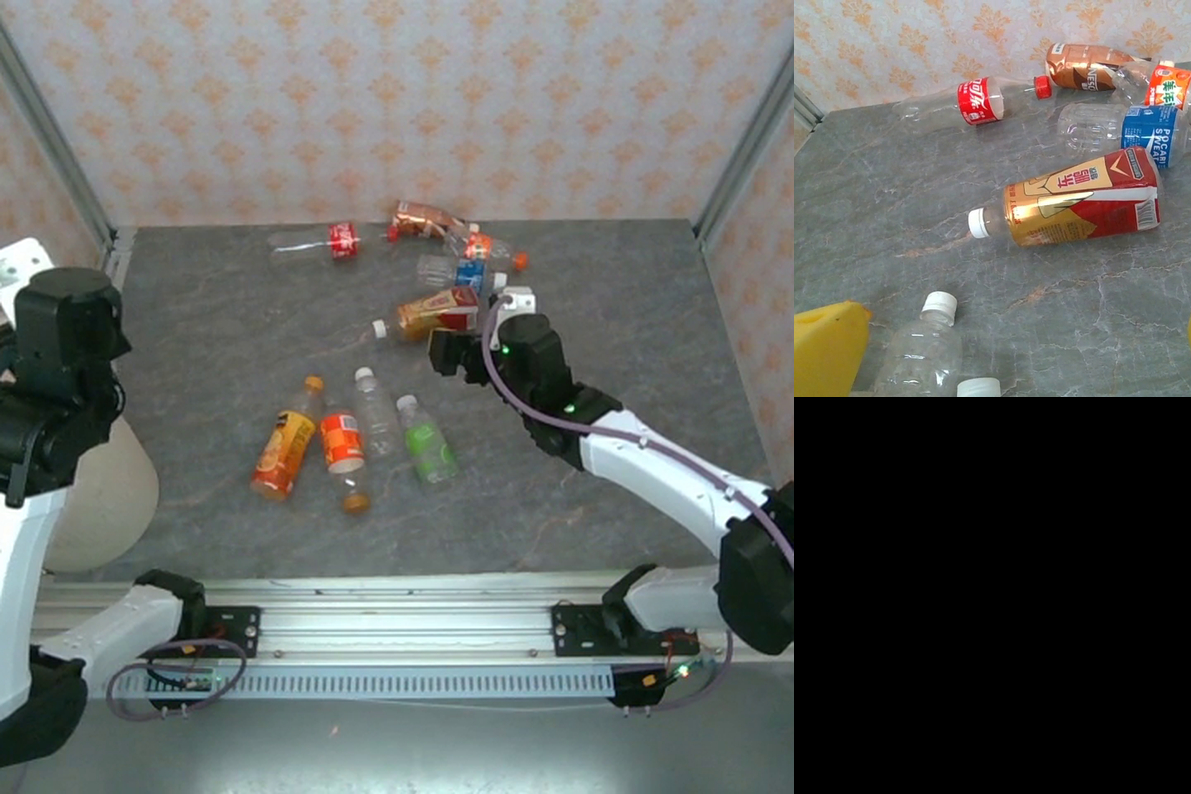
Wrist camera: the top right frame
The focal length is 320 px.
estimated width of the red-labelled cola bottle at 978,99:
59 mm.
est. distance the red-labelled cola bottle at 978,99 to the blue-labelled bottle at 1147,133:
239 mm.
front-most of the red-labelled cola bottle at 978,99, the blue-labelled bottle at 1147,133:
The blue-labelled bottle.
